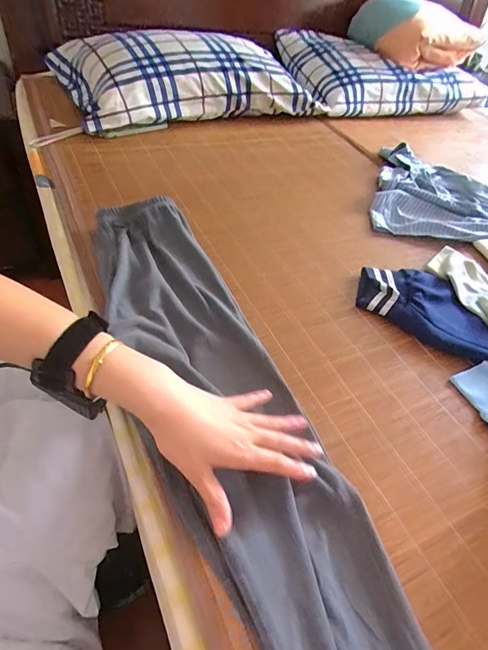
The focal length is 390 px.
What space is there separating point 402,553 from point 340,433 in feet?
0.420

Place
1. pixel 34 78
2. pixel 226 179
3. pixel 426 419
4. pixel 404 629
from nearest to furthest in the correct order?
1. pixel 404 629
2. pixel 426 419
3. pixel 226 179
4. pixel 34 78

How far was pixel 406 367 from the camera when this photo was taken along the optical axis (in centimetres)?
53.2

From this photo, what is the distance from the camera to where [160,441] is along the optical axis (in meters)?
0.336

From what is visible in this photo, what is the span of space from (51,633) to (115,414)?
0.650 feet

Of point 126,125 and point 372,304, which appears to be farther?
point 126,125

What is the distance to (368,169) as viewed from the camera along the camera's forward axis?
915 millimetres

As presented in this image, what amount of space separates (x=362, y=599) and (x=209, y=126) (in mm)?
975

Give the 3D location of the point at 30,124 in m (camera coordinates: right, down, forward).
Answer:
(-0.565, -0.530, 1.036)

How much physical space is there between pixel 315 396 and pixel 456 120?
1.287 metres

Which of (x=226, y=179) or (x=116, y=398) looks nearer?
(x=116, y=398)

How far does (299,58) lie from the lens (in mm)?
1229

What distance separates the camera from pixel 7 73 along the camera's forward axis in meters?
1.040

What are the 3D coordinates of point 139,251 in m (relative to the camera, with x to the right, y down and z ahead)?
(-0.158, -0.111, 0.593)

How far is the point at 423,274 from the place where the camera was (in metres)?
0.649

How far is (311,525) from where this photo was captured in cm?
36.2

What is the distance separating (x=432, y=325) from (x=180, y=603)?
1.532 ft

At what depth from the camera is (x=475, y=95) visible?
50.81 inches

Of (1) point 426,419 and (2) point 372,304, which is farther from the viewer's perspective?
(2) point 372,304

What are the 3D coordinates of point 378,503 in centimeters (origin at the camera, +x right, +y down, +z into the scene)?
(13.7, 18.3, 40.1)

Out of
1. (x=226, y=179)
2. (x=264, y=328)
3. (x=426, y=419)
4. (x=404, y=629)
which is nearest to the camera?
(x=404, y=629)

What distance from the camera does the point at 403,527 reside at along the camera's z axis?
388mm

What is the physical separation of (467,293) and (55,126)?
0.915m
